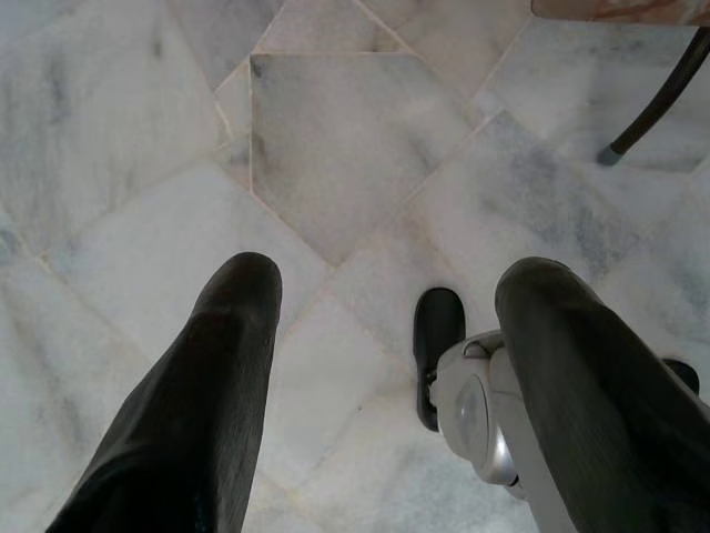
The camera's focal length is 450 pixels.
Could you estimate how far pixel [353, 219] is from the camera (centimeters)?
Answer: 65.9 centimeters
Check: pixel [316, 501] nearer than 30 centimeters to camera?
Answer: no
Find the depth of the marble tile floor at [333, 157]. (Unit: centimeters)
Answer: 66.7 centimeters
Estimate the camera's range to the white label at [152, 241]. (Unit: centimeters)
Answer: I can't tell, because I don't see any white label.
